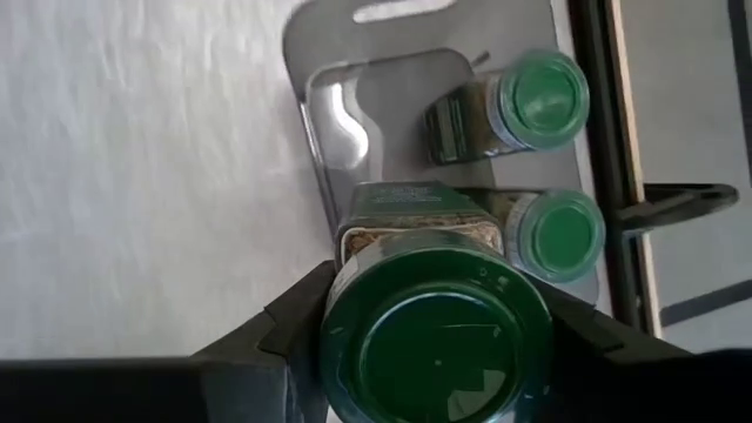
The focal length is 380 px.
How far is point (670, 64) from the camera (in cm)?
111.3
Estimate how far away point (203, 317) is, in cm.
25.2
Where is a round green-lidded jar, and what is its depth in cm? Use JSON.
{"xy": [437, 342], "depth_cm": 7.2}
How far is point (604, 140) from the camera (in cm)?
28.8
